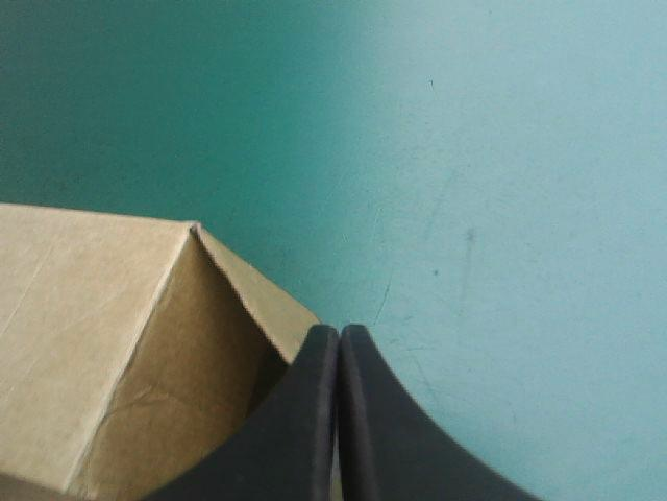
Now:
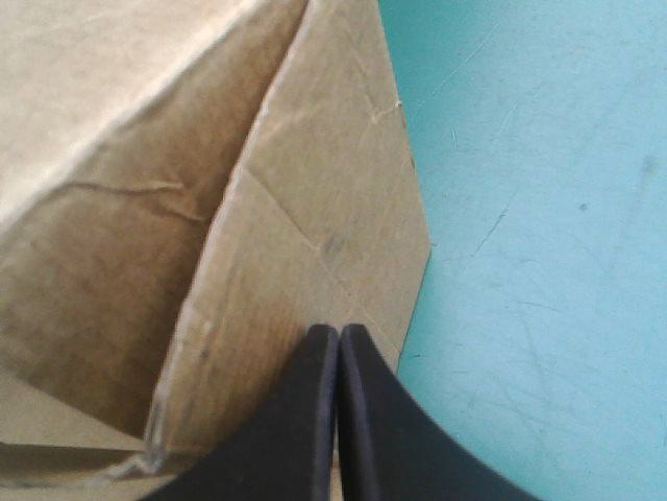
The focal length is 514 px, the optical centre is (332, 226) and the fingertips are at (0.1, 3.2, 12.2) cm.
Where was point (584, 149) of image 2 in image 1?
[429, 232]
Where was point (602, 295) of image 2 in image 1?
[459, 332]
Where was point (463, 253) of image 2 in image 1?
[368, 322]
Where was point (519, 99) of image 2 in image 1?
[381, 202]
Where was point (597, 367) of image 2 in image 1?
[466, 382]
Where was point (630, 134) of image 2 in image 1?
[455, 215]
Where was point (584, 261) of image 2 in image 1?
[444, 310]
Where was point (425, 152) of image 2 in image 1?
[328, 253]
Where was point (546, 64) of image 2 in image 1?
[394, 173]
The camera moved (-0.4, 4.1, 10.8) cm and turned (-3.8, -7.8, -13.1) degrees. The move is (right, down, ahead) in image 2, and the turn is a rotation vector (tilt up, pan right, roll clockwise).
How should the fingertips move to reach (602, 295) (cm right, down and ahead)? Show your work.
In image 1: (459, 332)
Lens distortion: small
Corrected for the turn = (459, 332) rotated by (3.8, 7.8, 13.1) degrees = (509, 335)
Disparity in x = 509 − 602 = -93 px
Pixels from centre = 509 − 332 = 177 px
Depth = (focal length × move right − pixels from centre × move ahead) / disparity = (514 × (-0.4) − 177 × 10.8) / (-93) = (-205.6 − 1911.6) / (-93) = -2117.2 / (-93) = 22.8 cm
Right of the camera = (x − centre x) × depth / focal length = (602 − 332) × 22.8 / 514 = 12.0 cm
Down from the camera = (y − centre y) × depth / focal length = (295 − 226) × 22.8 / 514 = 3.1 cm
From the fingertips = (right, down, depth) − fingertips = (12.0, 3.1, 22.8) − (0.1, 3.2, 12.2) = (11.9, -0.1, 10.6) cm
Between the fingers? no
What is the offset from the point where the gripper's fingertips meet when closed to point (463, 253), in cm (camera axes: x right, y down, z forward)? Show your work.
In image 1: (368, 322)
Lens distortion: small
Corrected for the turn = (368, 322) rotated by (3.8, 7.8, 13.1) degrees = (419, 302)
Disparity in y = 302 − 253 = 49 px
Pixels from centre = 302 − 226 = 76 px
Depth = (focal length × move down − pixels from centre × move ahead) / disparity = (514 × 4.1 − 76 × 10.8) / 49 = (2107.4 − 820.8) / 49 = 1286.6 / 49 = 26.3 cm
Right of the camera = (x − centre x) × depth / focal length = (463 − 332) × 26.3 / 514 = 6.7 cm
Down from the camera = (y − centre y) × depth / focal length = (253 − 226) × 26.3 / 514 = 1.4 cm
From the fingertips = (right, down, depth) − fingertips = (6.7, 1.4, 26.3) − (0.1, 3.2, 12.2) = (6.6, -1.8, 14.1) cm
Between the fingers? no
